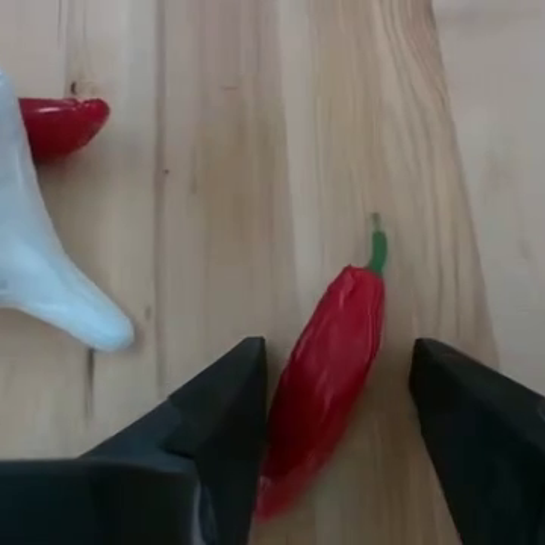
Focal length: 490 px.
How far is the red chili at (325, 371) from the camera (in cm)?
9.7
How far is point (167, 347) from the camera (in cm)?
11.4
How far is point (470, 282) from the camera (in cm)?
11.4
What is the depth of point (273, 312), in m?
0.115
